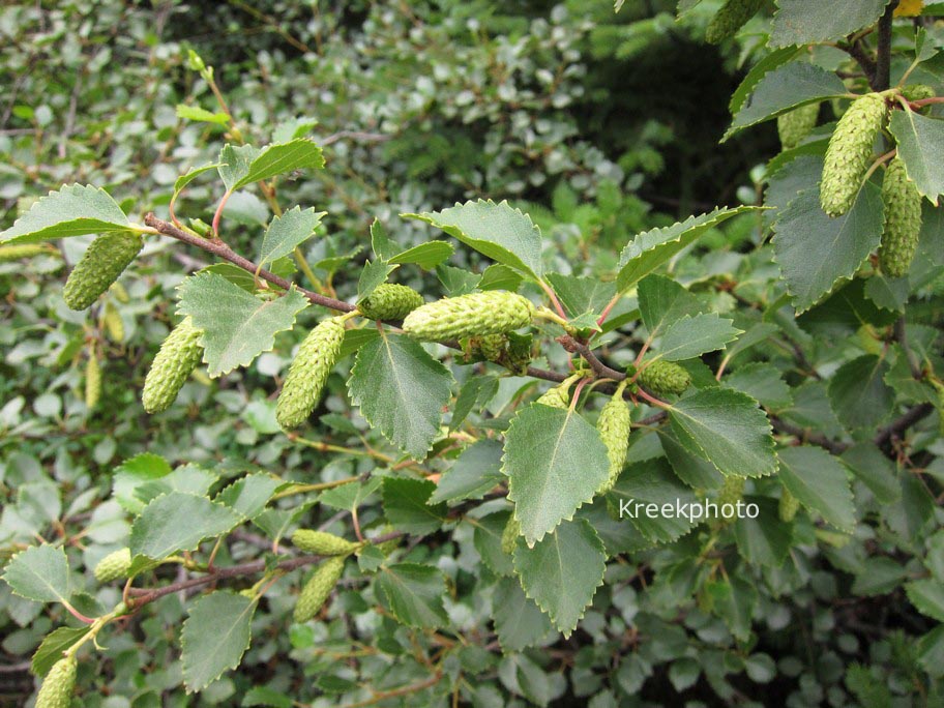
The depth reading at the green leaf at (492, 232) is 163 mm.
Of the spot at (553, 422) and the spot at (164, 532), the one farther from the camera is the spot at (164, 532).
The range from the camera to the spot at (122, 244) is 159 mm.
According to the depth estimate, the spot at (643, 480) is 192 mm from the camera.
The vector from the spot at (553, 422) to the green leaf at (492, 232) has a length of 41 mm.
